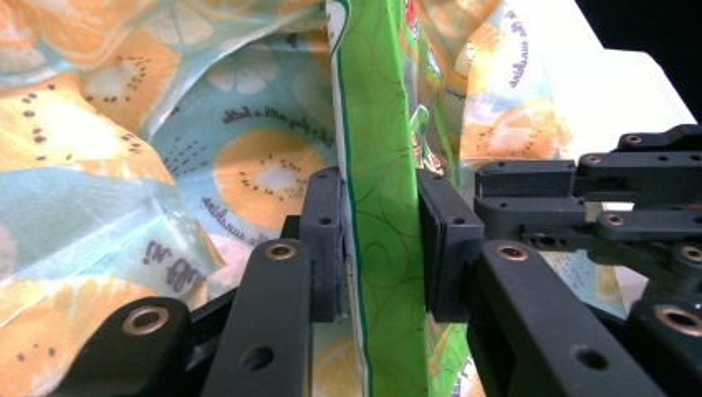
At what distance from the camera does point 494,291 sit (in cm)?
6.8

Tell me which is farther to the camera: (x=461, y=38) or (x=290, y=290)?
(x=461, y=38)

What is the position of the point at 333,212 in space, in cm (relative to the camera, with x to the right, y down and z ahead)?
(-0.4, 0.4, 8.7)

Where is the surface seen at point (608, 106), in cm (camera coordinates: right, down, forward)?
(28.3, -10.0, 38.8)

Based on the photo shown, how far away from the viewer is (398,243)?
0.292 feet

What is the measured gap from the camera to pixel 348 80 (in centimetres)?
9.6

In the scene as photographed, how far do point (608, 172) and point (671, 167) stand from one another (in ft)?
0.07

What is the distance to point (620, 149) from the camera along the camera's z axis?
169mm

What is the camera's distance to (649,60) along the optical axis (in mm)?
425

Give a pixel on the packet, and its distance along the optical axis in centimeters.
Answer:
(376,149), 9.3 centimeters

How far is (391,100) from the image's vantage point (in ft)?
0.30

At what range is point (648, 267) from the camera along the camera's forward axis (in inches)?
4.74

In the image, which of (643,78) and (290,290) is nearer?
(290,290)

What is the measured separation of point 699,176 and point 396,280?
0.14m

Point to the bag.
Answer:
(168, 124)

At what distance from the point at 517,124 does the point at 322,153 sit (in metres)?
0.09

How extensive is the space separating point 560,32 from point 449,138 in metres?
0.34

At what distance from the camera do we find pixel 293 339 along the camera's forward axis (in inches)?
2.11

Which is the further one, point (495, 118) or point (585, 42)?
point (585, 42)
